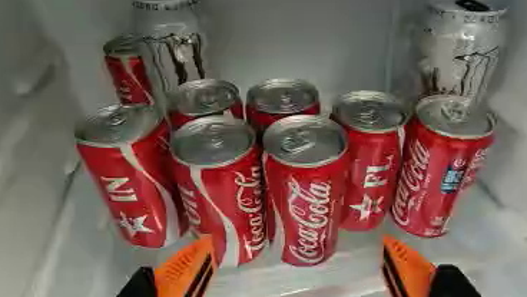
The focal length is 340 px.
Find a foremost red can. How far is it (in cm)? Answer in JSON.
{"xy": [123, 142], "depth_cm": 21.2}
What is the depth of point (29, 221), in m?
0.258
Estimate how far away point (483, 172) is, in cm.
32.5
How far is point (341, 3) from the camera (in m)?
0.381
